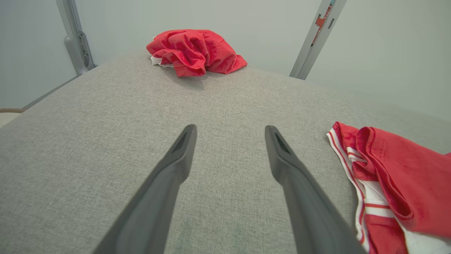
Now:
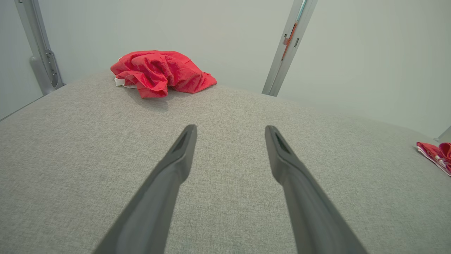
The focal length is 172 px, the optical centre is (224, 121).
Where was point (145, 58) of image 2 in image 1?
[184, 35]
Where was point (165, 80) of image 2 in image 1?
[203, 58]
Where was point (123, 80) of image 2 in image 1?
[160, 59]
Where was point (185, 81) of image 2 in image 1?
[220, 61]
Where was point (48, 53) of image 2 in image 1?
[80, 34]
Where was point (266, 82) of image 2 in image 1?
[296, 63]
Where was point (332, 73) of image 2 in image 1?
[368, 58]
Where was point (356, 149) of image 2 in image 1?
hidden
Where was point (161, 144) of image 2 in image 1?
[201, 121]
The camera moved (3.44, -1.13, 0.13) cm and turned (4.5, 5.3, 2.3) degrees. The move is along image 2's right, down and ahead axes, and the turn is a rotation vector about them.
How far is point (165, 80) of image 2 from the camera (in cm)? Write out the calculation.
In image 1: (203, 58)
Lens distortion: small
Without the rotation = (203, 58) rotated by (-4.5, -5.3, -2.3) degrees = (185, 73)
Parallax in x = 185 - 165 = 20 px
Pixels from centre = 185 - 224 = -39 px
Depth = (focal length · move right - pixels from centre · move ahead) / parallax = (172 · 3.44 - (-39) · 0.13) / 20 = (591.68 - (-5.07)) / 20 = 596.75 / 20 = 29.8 cm
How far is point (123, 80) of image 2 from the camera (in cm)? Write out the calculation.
In image 1: (160, 59)
Lens distortion: small
Without the rotation = (160, 59) rotated by (-4.5, -5.3, -2.3) degrees = (141, 75)
Parallax in x = 141 - 123 = 18 px
Pixels from centre = 141 - 224 = -83 px
Depth = (focal length · move right - pixels from centre · move ahead) / parallax = (172 · 3.44 - (-83) · 0.13) / 18 = (591.68 - (-10.79)) / 18 = 602.47 / 18 = 33.5 cm
